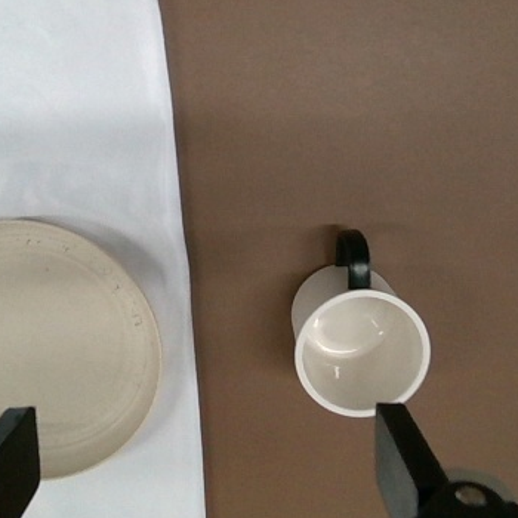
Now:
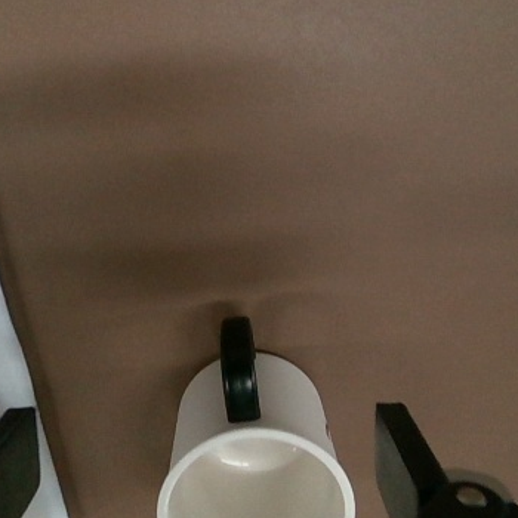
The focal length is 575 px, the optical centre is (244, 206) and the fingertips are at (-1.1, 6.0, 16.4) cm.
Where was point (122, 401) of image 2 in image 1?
[250, 296]
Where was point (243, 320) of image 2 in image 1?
[355, 231]
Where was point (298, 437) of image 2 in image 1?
[395, 298]
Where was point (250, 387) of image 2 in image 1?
[366, 269]
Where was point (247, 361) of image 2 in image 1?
[363, 252]
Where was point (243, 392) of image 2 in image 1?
[360, 273]
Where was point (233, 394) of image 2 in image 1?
[354, 271]
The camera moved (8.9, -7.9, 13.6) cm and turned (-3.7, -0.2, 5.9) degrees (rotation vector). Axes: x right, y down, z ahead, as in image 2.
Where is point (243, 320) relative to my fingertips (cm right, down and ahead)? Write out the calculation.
In image 1: (355, 231)
Lens distortion: small
With the camera's turn undone = (355, 231) rotated by (3.7, 0.2, -5.9) degrees = (357, 182)
Parallax in y = 182 − 320 = -138 px
Pixels from centre = 182 − 206 = -24 px
Depth = (focal length × move down − pixels from centre × move ahead) / parallax = (575 × (-7.9) − (-24) × 13.6) / (-138) = (-4542.5 − (-326.4)) / (-138) = -4216.1 / (-138) = 30.6 cm
Right of the camera = (x − centre x) × depth / focal length = (243 − 244) × 30.6 / 575 = -0.1 cm
Down from the camera = (y − centre y) × depth / focal length = (320 − 206) × 30.6 / 575 = 6.1 cm
From the fingertips = (right, down, depth) − fingertips = (-0.1, 6.1, 30.6) − (-1.1, 6.0, 16.4) = (1.0, 0.1, 14.2) cm
Is that point where the fingertips would close? no
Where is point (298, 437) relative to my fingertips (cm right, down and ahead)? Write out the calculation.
In image 1: (395, 298)
Lens distortion: small
With the camera's turn undone = (395, 298) rotated by (3.7, 0.2, -5.9) degrees = (403, 244)
Parallax in y = 244 − 437 = -193 px
Pixels from centre = 244 − 206 = 38 px
Depth = (focal length × move down − pixels from centre × move ahead) / parallax = (575 × (-7.9) − 38 × 13.6) / (-193) = (-4542.5 − 516.8) / (-193) = -5059.3 / (-193) = 26.2 cm
Right of the camera = (x − centre x) × depth / focal length = (298 − 244) × 26.2 / 575 = 2.5 cm
Down from the camera = (y − centre y) × depth / focal length = (437 − 206) × 26.2 / 575 = 10.5 cm
From the fingertips = (right, down, depth) − fingertips = (2.5, 10.5, 26.2) − (-1.1, 6.0, 16.4) = (3.6, 4.5, 9.8) cm
Is that point where the fingertips would close? no
